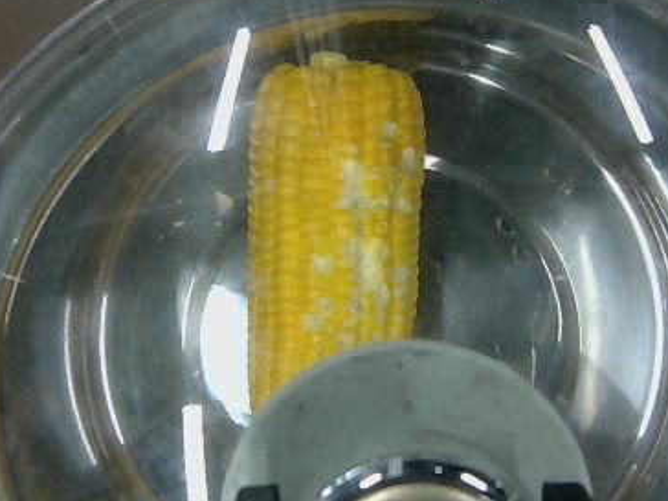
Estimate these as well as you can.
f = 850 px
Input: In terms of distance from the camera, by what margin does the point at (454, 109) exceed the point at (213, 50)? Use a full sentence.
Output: The depth of the point at (454, 109) minus the depth of the point at (213, 50) comes out to 6 centimeters.
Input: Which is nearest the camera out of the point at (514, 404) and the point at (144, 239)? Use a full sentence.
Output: Of the point at (514, 404) and the point at (144, 239), nearest the camera position is the point at (514, 404).
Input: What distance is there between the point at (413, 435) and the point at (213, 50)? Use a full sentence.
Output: Between the point at (413, 435) and the point at (213, 50), the distance is 11 centimeters.
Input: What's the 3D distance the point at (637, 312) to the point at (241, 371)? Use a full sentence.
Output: The actual distance between the point at (637, 312) and the point at (241, 371) is close to 13 centimeters.
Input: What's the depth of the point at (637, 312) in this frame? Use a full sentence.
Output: The distance from the camera to the point at (637, 312) is 28 centimeters.
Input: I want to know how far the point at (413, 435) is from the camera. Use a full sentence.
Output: The point at (413, 435) is at a depth of 15 centimeters.
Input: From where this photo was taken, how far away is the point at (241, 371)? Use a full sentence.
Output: The distance between the lens and the point at (241, 371) is 30 centimeters.
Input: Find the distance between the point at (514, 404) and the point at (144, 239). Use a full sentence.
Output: Measured in 3D, the distance from the point at (514, 404) to the point at (144, 239) is 15 centimeters.
